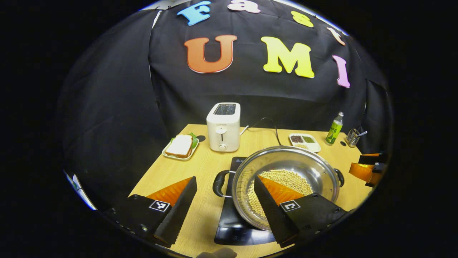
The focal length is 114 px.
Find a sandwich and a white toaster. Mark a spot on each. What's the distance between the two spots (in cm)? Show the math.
Sandwich: pixel (179, 146), depth ≈ 42.0 cm
White toaster: pixel (223, 126), depth ≈ 38.7 cm
Gap across the image ≈ 19.3 cm
Depth gap = 42.0 − 38.7 = 3.3 cm
Straight-line distance = √(gap across the image² + depth gap²) = √(19.3² + 3.3²) = 19.6 cm
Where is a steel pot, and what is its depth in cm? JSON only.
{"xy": [304, 163], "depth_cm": 27.4}
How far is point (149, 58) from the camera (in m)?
0.463
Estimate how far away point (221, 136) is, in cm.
40.1
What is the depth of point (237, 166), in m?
0.329
